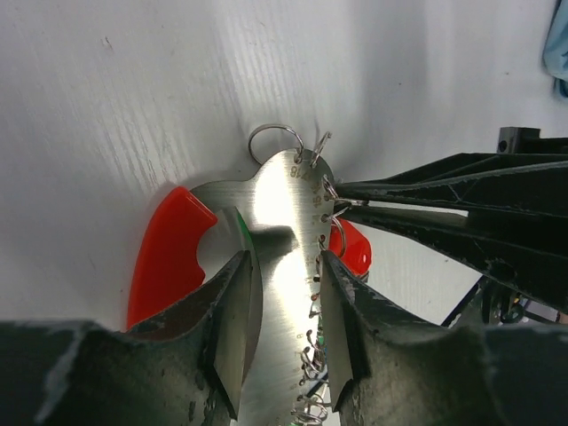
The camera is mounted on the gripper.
Q: To put the pale-blue cloth at <555, 55> where the grey metal plate at <280, 204> is, should it go right or left in the photo? Answer in JSON.
A: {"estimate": "left"}
Q: Which is it for the grey metal plate at <280, 204> to reach the pale-blue cloth at <555, 55>: farther from the camera, or closer to it? Answer in JSON.
A: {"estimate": "farther"}
Q: can you tell me if the pale-blue cloth at <555, 55> is down or up from the grey metal plate at <280, 204> in the picture? Answer in JSON.
A: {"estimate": "up"}
